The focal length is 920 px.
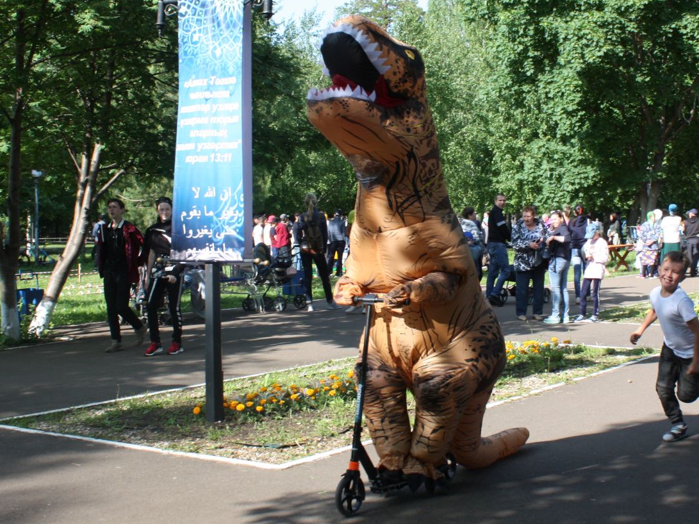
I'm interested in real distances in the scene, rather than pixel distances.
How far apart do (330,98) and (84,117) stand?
10175 millimetres

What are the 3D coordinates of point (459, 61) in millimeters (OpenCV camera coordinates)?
(5082, -9252, 42170)

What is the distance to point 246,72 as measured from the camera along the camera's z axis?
325 inches

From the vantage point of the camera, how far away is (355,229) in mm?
5803

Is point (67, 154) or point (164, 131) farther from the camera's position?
point (67, 154)

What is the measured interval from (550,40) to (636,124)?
4.93 meters

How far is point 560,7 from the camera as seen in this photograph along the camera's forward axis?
29268 mm

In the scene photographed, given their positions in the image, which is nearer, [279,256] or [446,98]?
[279,256]

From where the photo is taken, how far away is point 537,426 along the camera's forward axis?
7.69m

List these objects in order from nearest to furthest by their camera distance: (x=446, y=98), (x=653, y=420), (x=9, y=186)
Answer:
1. (x=653, y=420)
2. (x=9, y=186)
3. (x=446, y=98)

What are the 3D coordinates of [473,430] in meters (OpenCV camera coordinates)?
(0.80, 1.09, 5.94)

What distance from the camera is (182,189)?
8.47m

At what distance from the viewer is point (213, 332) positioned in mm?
8070

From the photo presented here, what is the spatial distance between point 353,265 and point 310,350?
675 centimetres

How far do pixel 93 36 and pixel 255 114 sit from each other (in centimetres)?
551

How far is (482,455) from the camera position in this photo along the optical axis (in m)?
6.26

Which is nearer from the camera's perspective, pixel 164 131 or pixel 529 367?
pixel 529 367

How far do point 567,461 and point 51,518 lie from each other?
134 inches

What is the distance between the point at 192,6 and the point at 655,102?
24.9m

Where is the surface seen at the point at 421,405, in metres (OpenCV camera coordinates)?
(0.43, 0.84, 5.43)

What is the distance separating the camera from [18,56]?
500 inches

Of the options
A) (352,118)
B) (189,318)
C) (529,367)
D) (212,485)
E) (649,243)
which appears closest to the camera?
(352,118)

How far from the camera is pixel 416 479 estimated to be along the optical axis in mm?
5619
